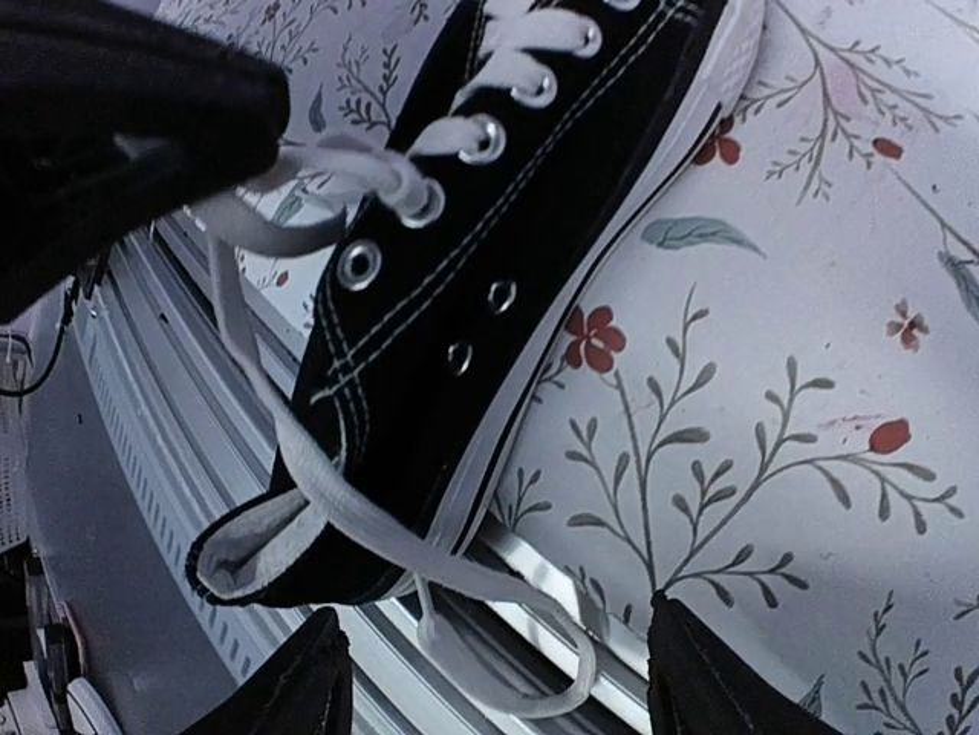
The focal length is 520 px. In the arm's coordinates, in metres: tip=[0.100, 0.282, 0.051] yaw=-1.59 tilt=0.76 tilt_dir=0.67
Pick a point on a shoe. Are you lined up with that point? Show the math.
Shoe: at (552, 115)
Going straight down, the gripper lands at: (581, 576)
Offset right in the image ~ 0.016 m (measured parallel to the ground, though from here the point appears left of the landing spot)
Offset up in the image ~ 0.101 m
Image right, in the arm's axes = (cos(yaw), sin(yaw)) = (cos(-1.59), sin(-1.59)) = (-0.019, -1.000)
Image up, in the arm's axes = (-sin(yaw), cos(yaw)) = (1.000, -0.019)
Move = offset right * image right + offset up * image up = 0.016 * (-0.019, -1.000) + 0.101 * (1.000, -0.019) = (0.101, -0.018) m
Goal = tip + move = (0.100, 0.282) + (0.101, -0.018) = (0.201, 0.264) m
Distance to move = sqrt(0.101**2 + (-0.018)**2) = 0.103 m
Lined up (within 0.02 m)? 0.103 >= 0.02, so no
